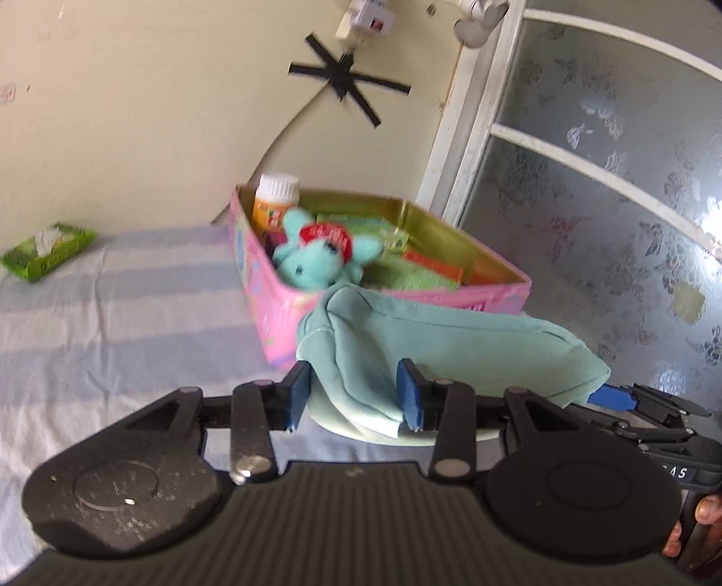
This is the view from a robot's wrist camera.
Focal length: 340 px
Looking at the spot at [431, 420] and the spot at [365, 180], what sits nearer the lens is the spot at [431, 420].
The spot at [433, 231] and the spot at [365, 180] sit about 171 mm from each other.
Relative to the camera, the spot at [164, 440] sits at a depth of 63 mm.
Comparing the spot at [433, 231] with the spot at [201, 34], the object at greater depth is the spot at [433, 231].
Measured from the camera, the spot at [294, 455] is 198 mm away.
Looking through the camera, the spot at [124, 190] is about 379 mm away.
